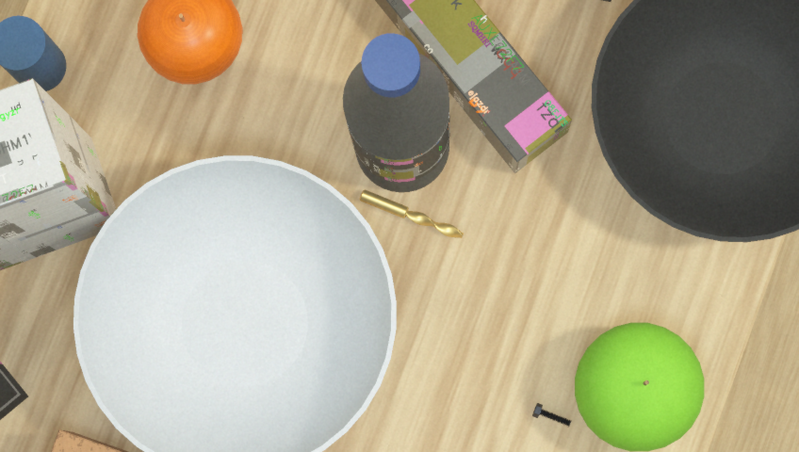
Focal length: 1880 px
[request] depth check: the bowl seen at (235, 311) vs the bottle seen at (398, 115), which is farther
[reply] The bowl
[request] What's the depth of the cylinder seen at (30, 53) in this frame? I need it in inches.
[reply] ~44.9 inches
[request] how far away is pixel (490, 265) from the camera in this shot
I need it in inches.
[reply] ~46.4 inches
